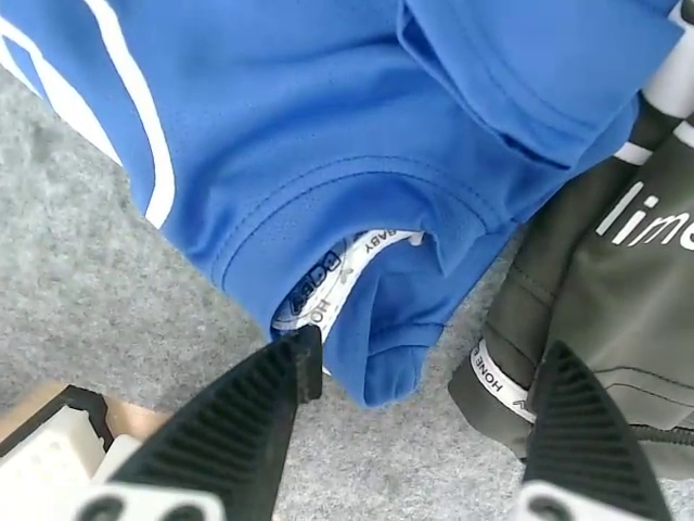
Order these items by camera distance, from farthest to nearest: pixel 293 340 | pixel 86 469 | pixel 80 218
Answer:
pixel 86 469 → pixel 80 218 → pixel 293 340

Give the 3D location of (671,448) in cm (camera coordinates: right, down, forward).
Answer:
(11.8, 7.1, 18.4)

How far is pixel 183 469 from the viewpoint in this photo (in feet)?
0.266

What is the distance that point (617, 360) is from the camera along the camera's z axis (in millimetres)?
164

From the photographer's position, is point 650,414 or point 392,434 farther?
point 392,434

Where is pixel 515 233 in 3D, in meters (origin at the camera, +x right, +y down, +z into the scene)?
(0.055, -0.009, 0.171)

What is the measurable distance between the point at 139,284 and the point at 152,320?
15 mm

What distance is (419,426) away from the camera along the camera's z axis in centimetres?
20.7

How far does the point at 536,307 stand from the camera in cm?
16.6

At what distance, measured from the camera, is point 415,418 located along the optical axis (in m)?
0.205

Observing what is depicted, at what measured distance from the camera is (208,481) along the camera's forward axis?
8.2 centimetres

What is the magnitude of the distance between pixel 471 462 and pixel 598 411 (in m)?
0.135

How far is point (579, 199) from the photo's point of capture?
0.155 metres

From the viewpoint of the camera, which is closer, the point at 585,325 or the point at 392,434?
the point at 585,325

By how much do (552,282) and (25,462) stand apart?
0.689ft

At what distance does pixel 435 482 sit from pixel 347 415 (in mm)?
55

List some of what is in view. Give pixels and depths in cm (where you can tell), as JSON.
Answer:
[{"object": "white neck label", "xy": [326, 284]}, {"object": "dark green shirt", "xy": [607, 272], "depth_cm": 15.6}, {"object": "white neck band", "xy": [501, 375]}]

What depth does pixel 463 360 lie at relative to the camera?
192 mm
